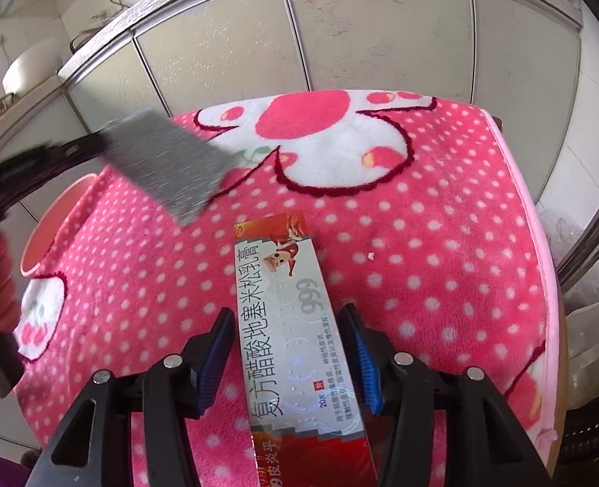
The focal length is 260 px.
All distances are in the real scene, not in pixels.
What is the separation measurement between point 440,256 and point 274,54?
53.3cm

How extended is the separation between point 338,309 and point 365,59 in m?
0.528

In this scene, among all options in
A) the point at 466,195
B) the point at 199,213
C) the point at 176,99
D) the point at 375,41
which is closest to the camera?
the point at 466,195

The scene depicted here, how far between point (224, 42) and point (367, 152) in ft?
1.608

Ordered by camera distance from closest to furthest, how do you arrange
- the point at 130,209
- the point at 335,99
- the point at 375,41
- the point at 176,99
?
1. the point at 130,209
2. the point at 335,99
3. the point at 375,41
4. the point at 176,99

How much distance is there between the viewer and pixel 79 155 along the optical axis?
120 mm

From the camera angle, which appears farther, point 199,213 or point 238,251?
point 199,213

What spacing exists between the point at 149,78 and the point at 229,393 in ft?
2.379

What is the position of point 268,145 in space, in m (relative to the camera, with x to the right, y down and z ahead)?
(-0.028, -0.090, 0.223)

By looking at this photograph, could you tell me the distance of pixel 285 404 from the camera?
0.249ft

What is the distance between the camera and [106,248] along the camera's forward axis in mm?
191

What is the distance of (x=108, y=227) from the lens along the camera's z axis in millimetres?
212

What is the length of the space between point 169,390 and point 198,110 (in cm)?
36.4

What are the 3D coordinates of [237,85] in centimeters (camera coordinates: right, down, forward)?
(-14.3, -37.3, 50.5)

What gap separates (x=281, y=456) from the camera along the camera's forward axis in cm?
6.3

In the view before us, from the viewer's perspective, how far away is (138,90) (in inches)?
19.85

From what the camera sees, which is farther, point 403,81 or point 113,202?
point 403,81

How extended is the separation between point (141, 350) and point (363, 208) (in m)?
0.163

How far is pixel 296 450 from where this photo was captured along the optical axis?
64mm

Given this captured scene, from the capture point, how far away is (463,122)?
0.200 meters

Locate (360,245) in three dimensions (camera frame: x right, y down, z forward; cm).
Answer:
(3.4, 0.1, 14.0)

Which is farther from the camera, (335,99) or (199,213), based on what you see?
(335,99)

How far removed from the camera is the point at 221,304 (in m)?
0.133
